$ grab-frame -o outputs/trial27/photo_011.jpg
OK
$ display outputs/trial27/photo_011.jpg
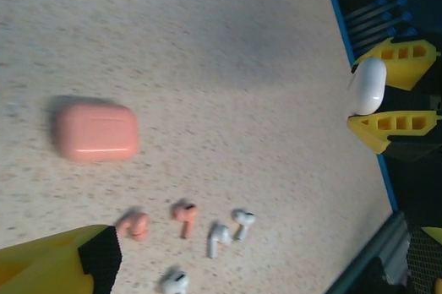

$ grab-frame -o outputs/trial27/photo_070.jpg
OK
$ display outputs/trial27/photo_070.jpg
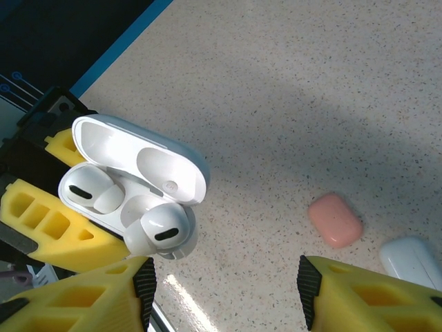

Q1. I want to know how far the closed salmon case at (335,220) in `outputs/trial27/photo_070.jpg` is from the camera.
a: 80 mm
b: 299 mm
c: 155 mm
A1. b

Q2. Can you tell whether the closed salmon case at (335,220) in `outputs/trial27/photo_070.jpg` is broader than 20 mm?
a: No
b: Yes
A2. b

